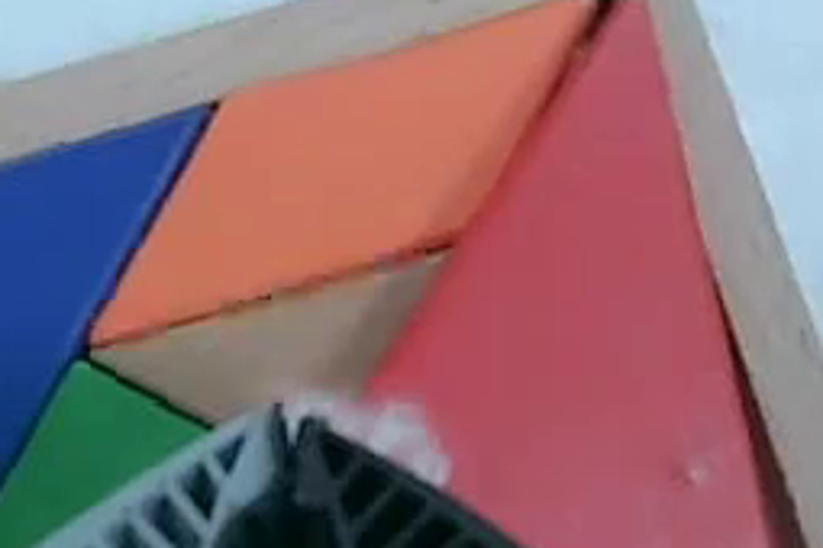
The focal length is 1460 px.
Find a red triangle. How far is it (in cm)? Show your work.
Location: (563, 356)
Edges: (453, 468), (739, 399)
Apparent span = sqrt((739 - 453)^2 + (468 - 399)^2) = 294 px
Physical span: about 3.2 cm
Distance = focal length * physical span / apparent span = 1460 * 3.2 / 294 = 15.9 cm
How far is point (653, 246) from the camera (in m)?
0.16
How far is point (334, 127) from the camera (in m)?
0.17
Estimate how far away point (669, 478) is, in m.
0.16
